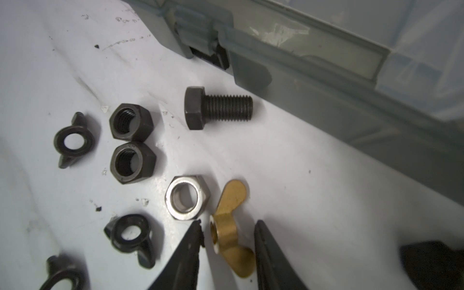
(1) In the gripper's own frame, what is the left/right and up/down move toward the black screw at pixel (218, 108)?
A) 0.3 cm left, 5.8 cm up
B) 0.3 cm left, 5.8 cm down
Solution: A
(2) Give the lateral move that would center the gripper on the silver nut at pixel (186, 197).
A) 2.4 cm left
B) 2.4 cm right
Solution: A
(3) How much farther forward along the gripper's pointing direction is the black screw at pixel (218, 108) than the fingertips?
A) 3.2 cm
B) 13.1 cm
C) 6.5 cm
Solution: A
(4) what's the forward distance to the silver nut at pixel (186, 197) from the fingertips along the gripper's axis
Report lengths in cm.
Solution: 1.8 cm
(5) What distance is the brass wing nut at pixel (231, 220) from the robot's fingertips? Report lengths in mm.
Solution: 9 mm
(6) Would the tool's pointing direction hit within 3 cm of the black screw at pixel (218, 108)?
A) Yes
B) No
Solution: B
